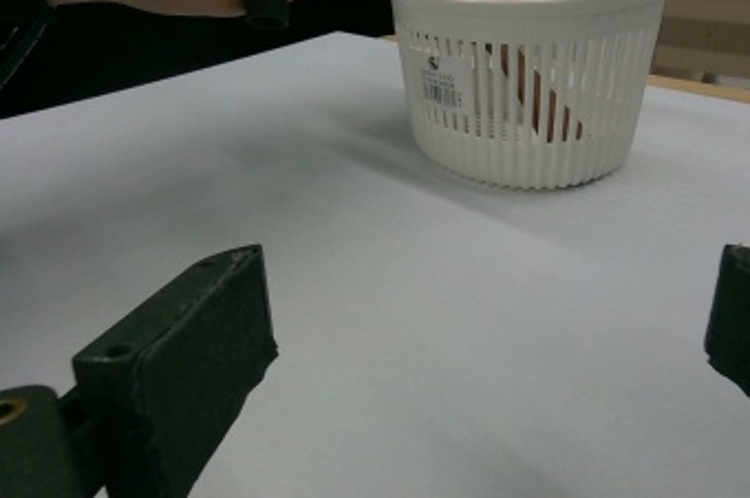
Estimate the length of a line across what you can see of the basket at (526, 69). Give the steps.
Physical size ≈ 13.5 cm
Opposite edges: (404, 79), (645, 79)
Apparent size = 645 - 404 = 241 px
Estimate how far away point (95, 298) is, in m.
0.22
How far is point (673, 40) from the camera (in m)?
1.34
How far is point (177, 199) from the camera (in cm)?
29.5
